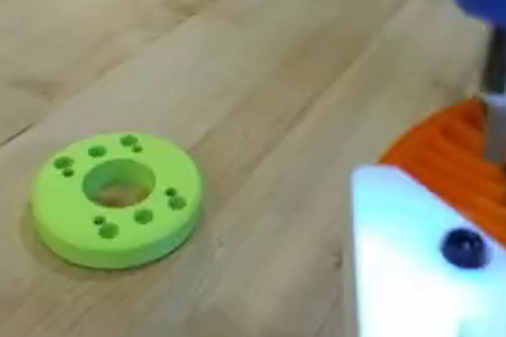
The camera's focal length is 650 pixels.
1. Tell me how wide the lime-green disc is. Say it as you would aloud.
nine centimetres
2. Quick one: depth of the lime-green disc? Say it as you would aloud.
thirty-seven centimetres
